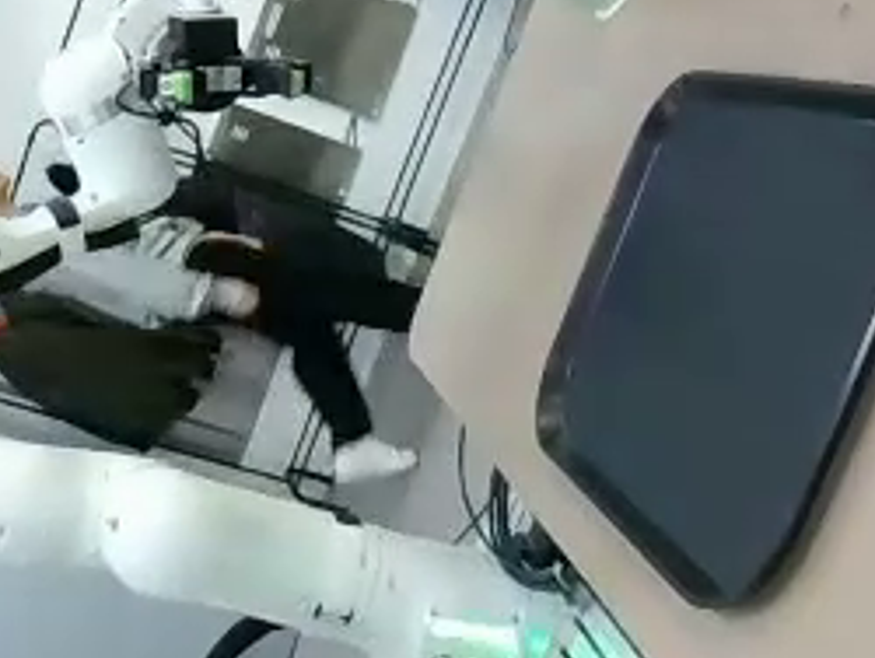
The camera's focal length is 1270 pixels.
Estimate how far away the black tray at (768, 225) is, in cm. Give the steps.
True size ≈ 26.5 cm
Opposite edges: (641, 549), (823, 86)
Size in pixels = √((823 - 641)² + (549 - 86)²) = 497 px
Distance = focal length × true size / size in pixels = 1270 × 26.5 / 497 = 67.7 cm
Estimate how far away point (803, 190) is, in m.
0.63
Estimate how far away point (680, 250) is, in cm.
75.1
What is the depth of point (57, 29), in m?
4.19
